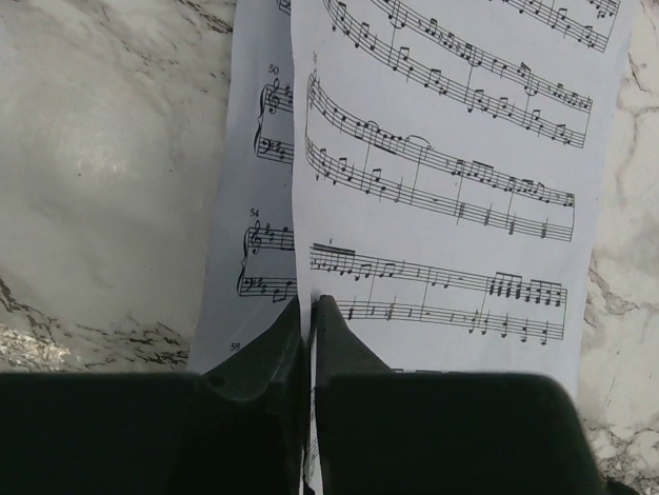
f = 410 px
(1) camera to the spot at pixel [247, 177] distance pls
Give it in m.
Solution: 0.155 m
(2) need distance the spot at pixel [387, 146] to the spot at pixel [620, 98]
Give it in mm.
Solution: 157 mm
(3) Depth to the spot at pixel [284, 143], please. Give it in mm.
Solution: 159 mm
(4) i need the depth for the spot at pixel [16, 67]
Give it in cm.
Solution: 12.7 cm
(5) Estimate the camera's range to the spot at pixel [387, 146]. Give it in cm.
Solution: 17.7 cm
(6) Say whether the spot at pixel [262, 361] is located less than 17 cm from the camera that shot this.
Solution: Yes
